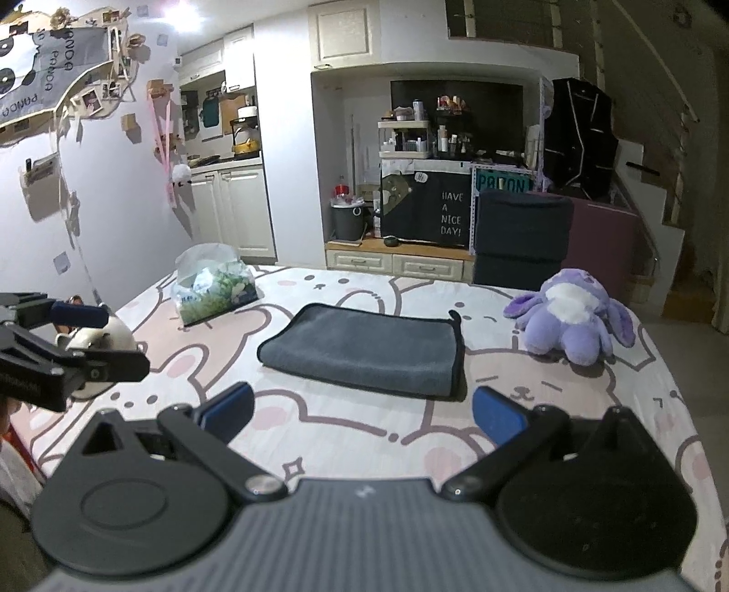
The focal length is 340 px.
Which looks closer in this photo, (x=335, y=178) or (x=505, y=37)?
(x=505, y=37)

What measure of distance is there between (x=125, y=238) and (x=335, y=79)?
1914 mm

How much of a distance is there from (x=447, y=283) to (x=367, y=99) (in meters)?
2.122

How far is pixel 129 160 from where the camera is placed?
0.896 metres

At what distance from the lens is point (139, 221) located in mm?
1002

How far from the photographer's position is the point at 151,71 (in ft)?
2.737

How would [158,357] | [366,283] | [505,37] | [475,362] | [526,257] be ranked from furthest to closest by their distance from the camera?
[505,37] → [526,257] → [366,283] → [158,357] → [475,362]

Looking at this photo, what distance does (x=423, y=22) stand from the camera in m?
1.418

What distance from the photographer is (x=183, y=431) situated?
7.5 centimetres

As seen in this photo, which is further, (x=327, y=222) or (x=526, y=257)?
(x=327, y=222)

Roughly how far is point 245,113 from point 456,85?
154.2 centimetres

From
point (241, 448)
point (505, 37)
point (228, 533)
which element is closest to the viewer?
point (228, 533)

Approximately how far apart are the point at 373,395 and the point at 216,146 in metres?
3.150

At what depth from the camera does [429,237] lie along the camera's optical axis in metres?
2.238

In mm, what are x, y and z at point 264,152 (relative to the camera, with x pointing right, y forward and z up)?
(-721, 2181, 1125)

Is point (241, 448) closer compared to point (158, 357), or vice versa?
point (241, 448)

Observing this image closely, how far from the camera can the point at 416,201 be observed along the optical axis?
7.054 feet

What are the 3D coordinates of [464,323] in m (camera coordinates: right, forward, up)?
(0.179, 0.591, -0.025)

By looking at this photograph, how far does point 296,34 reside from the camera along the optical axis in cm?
163.8

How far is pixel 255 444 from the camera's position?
0.382 metres

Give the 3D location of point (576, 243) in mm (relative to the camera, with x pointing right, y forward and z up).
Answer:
(1183, 1601, 365)

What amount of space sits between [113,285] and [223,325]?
0.684 metres

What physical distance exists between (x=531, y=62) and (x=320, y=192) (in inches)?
64.37
